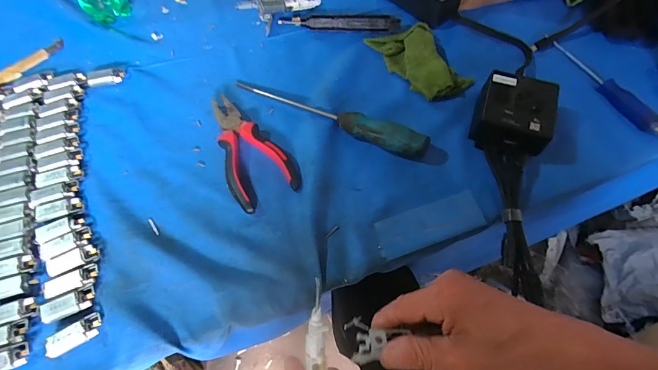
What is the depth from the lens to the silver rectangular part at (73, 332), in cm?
32.8
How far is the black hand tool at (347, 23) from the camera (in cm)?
49.8
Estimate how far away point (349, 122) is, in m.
0.413
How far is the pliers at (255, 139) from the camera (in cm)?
41.4
